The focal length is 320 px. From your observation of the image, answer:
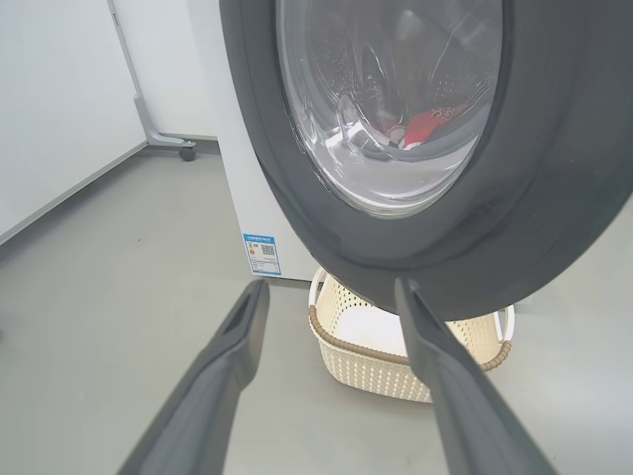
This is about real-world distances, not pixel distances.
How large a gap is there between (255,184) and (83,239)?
630mm

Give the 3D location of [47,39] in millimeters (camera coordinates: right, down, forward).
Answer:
(-714, -527, 859)

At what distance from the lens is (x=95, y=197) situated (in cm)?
106.9

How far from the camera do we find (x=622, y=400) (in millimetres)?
485

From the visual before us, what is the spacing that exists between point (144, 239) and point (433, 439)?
0.820m

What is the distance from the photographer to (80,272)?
30.86 inches

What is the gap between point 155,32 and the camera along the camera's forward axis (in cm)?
105.4

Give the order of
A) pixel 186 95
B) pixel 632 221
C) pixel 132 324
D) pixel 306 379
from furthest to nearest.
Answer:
pixel 186 95, pixel 632 221, pixel 132 324, pixel 306 379

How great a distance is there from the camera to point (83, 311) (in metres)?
0.683

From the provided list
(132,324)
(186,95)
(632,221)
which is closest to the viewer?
(132,324)

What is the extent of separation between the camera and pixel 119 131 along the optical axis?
113.9 cm

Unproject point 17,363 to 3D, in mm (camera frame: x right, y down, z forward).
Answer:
(-559, 235, 583)

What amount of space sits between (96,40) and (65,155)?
371mm

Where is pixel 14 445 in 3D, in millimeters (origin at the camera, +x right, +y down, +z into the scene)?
(-464, 319, 466)

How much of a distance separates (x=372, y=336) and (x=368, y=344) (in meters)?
0.021

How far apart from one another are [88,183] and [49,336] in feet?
1.958

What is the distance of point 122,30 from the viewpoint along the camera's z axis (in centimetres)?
106.8

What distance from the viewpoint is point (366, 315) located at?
635mm

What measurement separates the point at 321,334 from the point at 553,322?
50.2 centimetres

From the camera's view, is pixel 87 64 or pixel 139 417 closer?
pixel 139 417

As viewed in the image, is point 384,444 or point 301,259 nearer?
point 384,444

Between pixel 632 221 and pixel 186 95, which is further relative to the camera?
pixel 186 95

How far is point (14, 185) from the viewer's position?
0.831 metres
